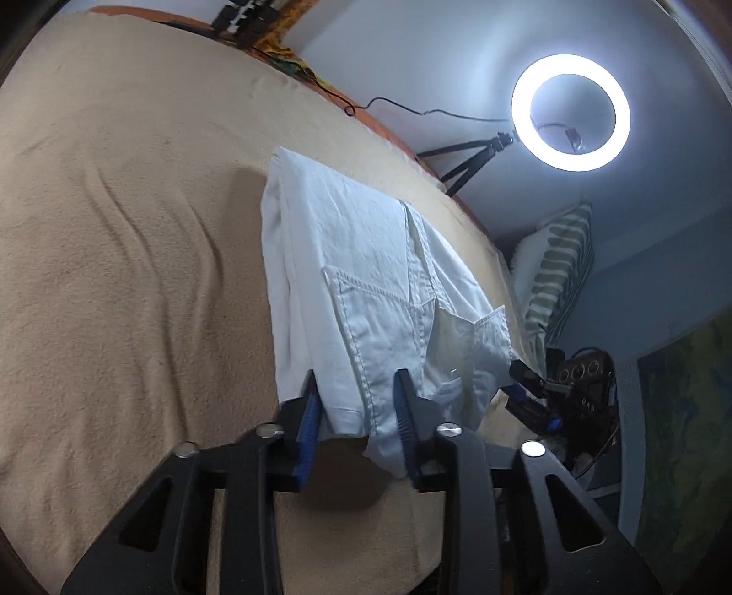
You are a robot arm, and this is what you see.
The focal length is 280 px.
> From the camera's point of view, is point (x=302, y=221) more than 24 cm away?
nope
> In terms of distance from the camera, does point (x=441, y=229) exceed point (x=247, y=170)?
yep
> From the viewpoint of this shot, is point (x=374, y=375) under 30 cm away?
yep
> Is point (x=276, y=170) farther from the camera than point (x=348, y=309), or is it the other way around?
Point (x=276, y=170) is farther.
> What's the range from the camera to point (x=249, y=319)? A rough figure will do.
About 14 cm from the camera.
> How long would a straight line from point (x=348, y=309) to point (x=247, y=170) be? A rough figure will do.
About 13 cm apart.
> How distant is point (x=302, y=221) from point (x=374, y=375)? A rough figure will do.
Estimated: 8 cm.
